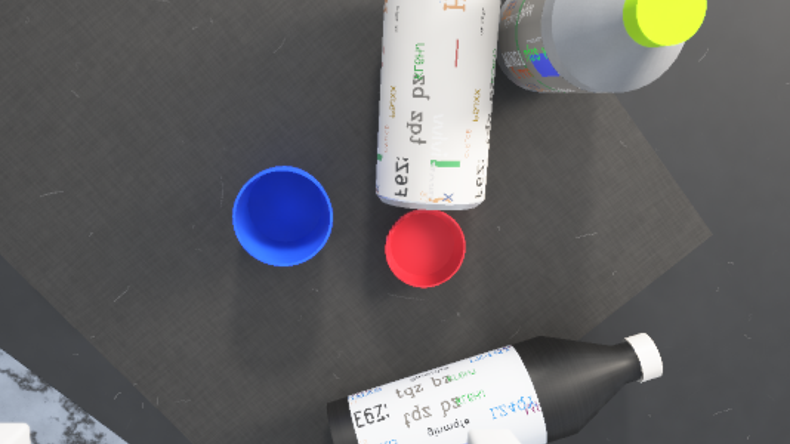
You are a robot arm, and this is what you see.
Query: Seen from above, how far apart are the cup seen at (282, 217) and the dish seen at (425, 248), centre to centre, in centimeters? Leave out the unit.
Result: 9
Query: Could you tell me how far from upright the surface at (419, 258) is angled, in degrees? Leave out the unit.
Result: 90
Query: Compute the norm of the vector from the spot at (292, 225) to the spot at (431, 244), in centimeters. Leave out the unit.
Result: 9
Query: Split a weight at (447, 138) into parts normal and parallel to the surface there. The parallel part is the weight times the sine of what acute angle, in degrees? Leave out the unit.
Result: 3
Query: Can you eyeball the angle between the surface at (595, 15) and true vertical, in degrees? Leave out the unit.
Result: 35
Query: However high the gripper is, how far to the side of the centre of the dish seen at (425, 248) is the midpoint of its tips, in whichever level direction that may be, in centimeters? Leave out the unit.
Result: 9
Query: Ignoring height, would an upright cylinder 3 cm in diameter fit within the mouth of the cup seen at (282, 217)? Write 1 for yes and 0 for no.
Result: 1
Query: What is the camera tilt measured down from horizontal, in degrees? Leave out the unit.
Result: 77
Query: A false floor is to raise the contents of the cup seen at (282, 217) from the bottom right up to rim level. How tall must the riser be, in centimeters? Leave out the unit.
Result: 4
